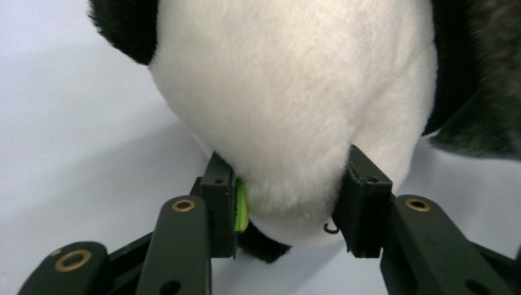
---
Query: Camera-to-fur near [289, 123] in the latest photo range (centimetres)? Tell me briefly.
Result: 8.8 cm from the camera.
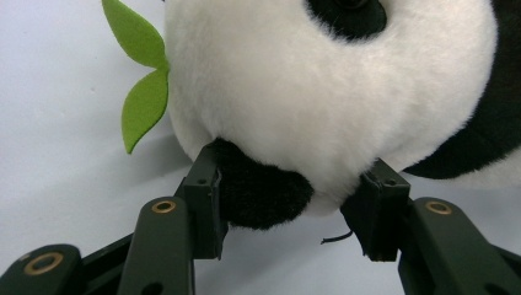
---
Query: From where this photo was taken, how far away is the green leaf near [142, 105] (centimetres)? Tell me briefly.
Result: Close to 9.6 cm.
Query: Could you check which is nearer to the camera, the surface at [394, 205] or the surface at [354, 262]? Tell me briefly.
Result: Should be the surface at [394, 205].
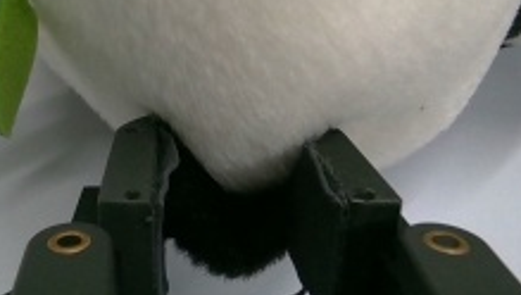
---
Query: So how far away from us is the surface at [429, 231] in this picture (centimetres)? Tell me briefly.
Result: 7.4 cm or so.
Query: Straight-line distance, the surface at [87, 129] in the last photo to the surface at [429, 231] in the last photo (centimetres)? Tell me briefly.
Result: About 9.7 cm.
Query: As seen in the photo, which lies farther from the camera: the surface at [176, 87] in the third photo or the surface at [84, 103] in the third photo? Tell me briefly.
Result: Probably the surface at [84, 103] in the third photo.
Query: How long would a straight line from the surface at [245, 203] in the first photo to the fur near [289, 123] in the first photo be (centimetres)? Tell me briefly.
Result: Estimated: 3.0 cm.
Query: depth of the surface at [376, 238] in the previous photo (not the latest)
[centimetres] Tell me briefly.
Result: Roughly 7.1 cm from the viewpoint.
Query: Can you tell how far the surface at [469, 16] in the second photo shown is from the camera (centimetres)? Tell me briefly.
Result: Somewhere near 8.1 cm.
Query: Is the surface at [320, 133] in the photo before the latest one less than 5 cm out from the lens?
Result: no
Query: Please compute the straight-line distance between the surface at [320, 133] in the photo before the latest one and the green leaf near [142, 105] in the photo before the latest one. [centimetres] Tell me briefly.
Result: Around 6.4 cm, point to point.
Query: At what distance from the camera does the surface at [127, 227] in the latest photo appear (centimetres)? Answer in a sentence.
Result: It's 7.2 cm away.
